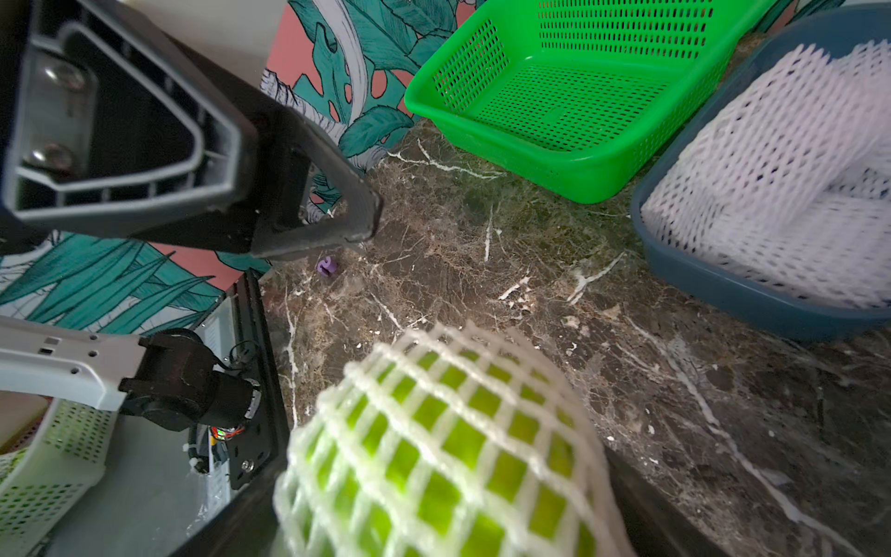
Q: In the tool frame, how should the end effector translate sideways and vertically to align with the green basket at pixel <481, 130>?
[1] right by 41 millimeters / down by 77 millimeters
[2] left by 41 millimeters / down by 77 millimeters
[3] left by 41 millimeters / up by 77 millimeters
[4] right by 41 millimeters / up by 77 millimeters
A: 4
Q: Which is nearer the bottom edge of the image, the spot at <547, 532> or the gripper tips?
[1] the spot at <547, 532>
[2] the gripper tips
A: 1
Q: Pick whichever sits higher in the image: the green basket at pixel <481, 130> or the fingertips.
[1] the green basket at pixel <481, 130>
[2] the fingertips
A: 1
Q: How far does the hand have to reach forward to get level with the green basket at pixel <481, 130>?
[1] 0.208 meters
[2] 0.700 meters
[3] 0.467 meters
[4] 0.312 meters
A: 4
